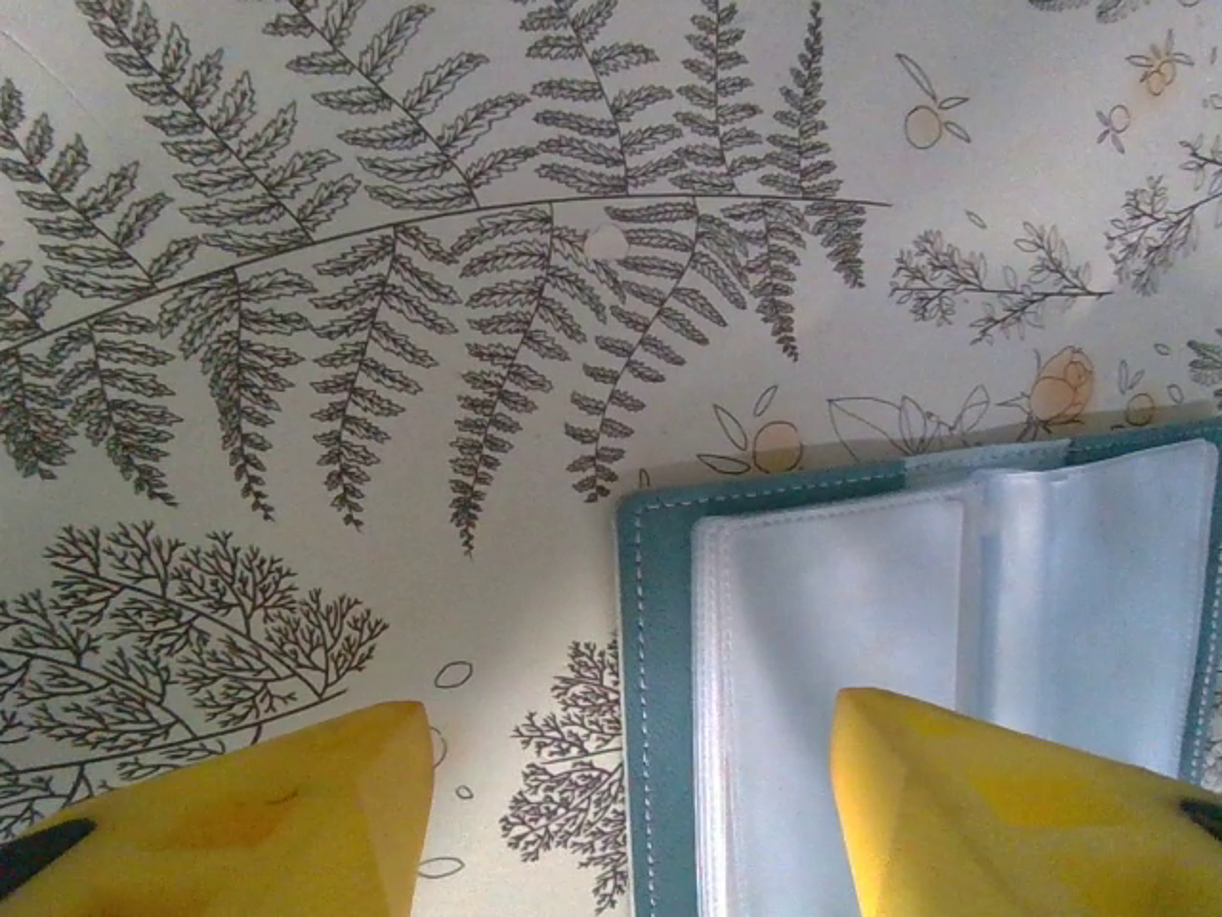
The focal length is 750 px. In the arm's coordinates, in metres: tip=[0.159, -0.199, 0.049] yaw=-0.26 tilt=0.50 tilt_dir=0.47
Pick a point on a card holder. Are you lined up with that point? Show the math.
Card holder: pixel (1028, 600)
Going straight down, the gripper lands at: (548, 636)
Offset right in the image: about 0.099 m
Offset up in the image: about -0.004 m
Image right, in the arm's axes = (cos(yaw), sin(yaw)) = (cos(-0.26), sin(-0.26)) = (0.966, -0.257)
Image up, in the arm's axes = (-sin(yaw), cos(yaw)) = (0.257, 0.966)
Move = offset right * image right + offset up * image up = 0.099 * (0.966, -0.257) + (-0.004) * (0.257, 0.966) = (0.095, -0.029) m
New position = tip + move = (0.159, -0.199) + (0.095, -0.029) = (0.254, -0.228) m
Distance to move = sqrt(0.095^2 + (-0.029)^2) = 0.099 m
Lined up (within 0.02 m)? 0.099 >= 0.02, so no
